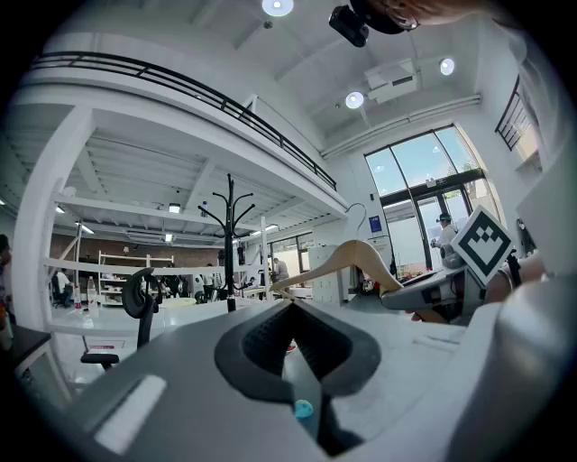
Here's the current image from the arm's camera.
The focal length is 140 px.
distance from camera to the spot at pixel (363, 220): 12ft.
camera range to the spot at pixel (380, 120): 10ft.
spatial distance the spot at pixel (284, 152) to the spot at pixel (363, 220): 10ft.
